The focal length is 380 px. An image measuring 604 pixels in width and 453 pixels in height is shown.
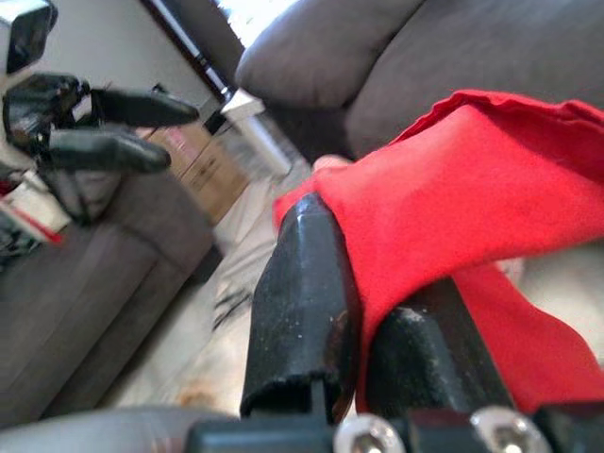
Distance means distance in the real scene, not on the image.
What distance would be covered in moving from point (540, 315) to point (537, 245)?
0.055 m

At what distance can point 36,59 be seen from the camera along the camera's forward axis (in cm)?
24.9

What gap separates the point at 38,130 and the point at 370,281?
0.788ft

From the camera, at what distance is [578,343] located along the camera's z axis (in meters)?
0.101

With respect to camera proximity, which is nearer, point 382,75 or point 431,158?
point 431,158

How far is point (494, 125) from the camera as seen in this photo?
2.63 inches

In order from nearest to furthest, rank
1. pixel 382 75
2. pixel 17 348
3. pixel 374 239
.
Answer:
pixel 374 239 → pixel 382 75 → pixel 17 348

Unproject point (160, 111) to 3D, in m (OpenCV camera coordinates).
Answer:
(-0.103, -0.079, 0.281)

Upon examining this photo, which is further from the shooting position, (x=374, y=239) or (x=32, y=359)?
(x=32, y=359)

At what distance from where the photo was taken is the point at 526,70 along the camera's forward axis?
20.99 inches

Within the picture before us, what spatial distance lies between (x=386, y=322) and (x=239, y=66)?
0.847m

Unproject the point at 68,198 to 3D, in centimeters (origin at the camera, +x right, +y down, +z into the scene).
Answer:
(-61.3, -5.3, 100.1)

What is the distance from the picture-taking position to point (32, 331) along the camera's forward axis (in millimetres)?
923

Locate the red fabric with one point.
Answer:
(471,180)

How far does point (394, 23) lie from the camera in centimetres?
79.5

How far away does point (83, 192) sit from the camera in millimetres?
969

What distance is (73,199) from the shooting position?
38.94 inches

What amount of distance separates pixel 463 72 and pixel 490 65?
0.127ft
